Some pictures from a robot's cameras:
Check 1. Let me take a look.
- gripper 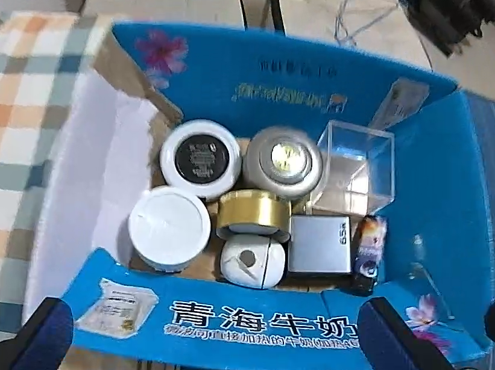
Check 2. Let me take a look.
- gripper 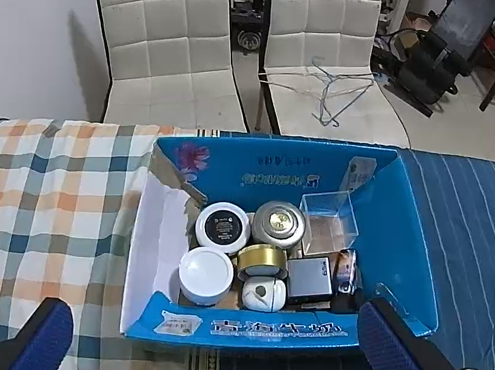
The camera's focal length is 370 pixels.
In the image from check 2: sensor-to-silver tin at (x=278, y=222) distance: 47.0cm
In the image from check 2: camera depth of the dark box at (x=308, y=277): 45.3cm
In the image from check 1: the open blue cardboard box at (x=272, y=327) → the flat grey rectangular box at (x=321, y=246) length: 9.0cm
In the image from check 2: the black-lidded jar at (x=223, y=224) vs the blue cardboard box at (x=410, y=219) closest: the blue cardboard box
